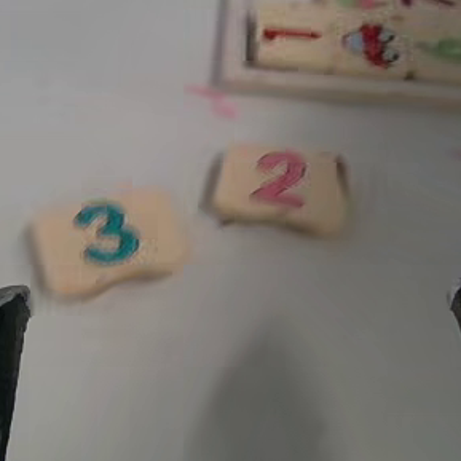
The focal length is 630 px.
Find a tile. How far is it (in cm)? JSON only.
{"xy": [104, 243], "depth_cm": 15.9}
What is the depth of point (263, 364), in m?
0.140
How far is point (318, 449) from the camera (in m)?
0.128
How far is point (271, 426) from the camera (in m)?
0.131
